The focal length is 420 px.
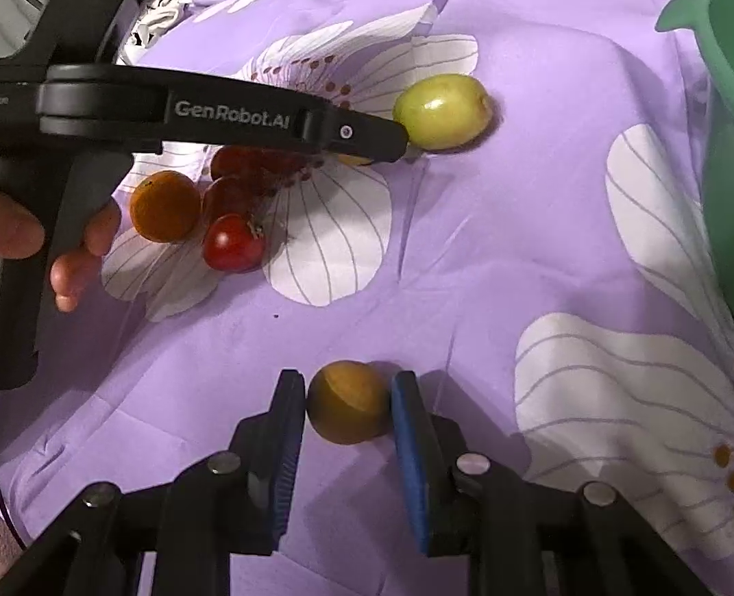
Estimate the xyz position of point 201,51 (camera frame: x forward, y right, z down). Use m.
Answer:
(0.378, -0.180, -0.268)

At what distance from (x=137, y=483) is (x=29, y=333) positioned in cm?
7.1

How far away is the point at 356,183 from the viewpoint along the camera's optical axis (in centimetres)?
19.5

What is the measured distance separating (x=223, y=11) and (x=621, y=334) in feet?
1.927

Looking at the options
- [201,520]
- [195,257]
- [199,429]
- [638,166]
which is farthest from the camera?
[195,257]

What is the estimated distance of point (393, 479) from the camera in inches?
4.47

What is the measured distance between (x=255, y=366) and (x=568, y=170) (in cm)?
13.7

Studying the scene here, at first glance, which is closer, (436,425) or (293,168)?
(436,425)

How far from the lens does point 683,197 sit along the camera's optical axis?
10.6cm

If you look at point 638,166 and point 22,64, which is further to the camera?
point 638,166

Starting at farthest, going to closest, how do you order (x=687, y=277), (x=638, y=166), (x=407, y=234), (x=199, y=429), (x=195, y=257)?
(x=195, y=257) > (x=407, y=234) > (x=199, y=429) > (x=638, y=166) > (x=687, y=277)

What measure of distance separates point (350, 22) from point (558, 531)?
32.4 cm

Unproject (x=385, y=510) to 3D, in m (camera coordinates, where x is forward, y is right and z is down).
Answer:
(0.109, 0.006, 0.060)

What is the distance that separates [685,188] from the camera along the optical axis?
119mm

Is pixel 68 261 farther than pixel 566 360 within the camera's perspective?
Yes

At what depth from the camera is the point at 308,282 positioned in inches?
6.84

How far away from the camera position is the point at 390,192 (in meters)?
0.184

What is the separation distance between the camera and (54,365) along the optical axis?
186 millimetres

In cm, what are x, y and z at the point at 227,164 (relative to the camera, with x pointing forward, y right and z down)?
(20.8, -7.4, -7.1)

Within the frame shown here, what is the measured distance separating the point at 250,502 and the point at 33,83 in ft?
0.376

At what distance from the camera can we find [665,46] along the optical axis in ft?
0.506

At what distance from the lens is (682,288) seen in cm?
8.7

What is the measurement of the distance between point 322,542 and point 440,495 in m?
0.054
